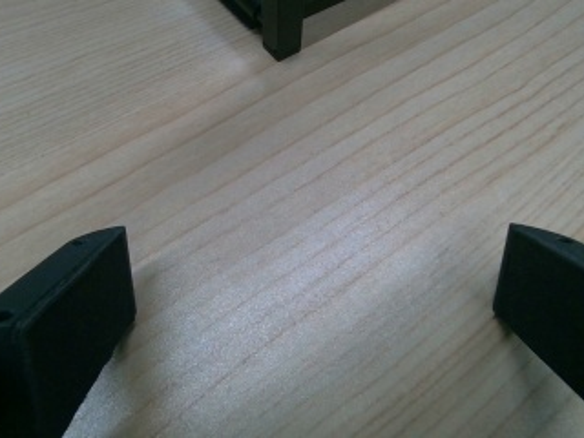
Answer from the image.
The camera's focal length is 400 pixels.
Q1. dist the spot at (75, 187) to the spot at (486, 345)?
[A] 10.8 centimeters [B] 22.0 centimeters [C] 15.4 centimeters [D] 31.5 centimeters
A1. [C] 15.4 centimeters

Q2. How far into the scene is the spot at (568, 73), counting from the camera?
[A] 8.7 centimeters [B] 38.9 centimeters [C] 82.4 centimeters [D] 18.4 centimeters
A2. [D] 18.4 centimeters

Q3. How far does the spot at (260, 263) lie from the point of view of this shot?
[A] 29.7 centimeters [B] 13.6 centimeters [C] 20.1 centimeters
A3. [B] 13.6 centimeters

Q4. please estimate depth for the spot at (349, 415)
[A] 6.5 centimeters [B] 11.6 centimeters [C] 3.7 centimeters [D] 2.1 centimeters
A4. [B] 11.6 centimeters

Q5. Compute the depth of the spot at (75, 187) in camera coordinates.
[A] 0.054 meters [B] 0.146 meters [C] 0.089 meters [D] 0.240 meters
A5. [B] 0.146 meters

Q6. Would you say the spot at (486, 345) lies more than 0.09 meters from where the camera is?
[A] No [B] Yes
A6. [B] Yes

